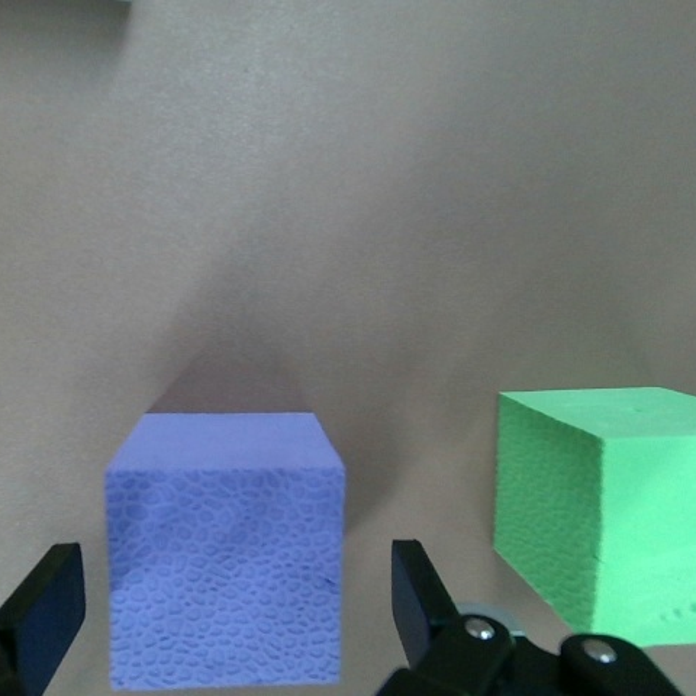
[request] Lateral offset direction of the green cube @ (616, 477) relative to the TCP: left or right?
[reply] Right
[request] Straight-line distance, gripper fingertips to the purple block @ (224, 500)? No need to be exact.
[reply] 3 cm
